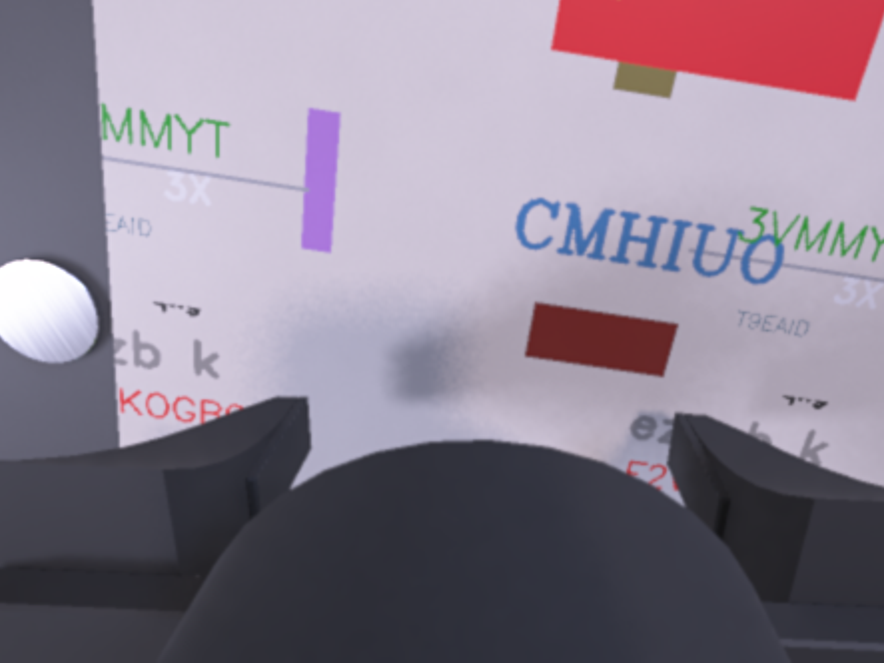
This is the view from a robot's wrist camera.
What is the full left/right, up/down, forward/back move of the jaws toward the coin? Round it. Left 0.10 m, up 0.02 m, forward 0.01 m.
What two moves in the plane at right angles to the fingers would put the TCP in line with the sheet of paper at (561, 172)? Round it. Right 0.01 m, up 0.05 m.
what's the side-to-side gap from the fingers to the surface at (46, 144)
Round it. Left 0.09 m.
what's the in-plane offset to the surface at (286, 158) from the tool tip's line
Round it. Left 0.04 m, up 0.05 m.
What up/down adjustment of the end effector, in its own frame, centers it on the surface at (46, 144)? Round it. Up 0.05 m.
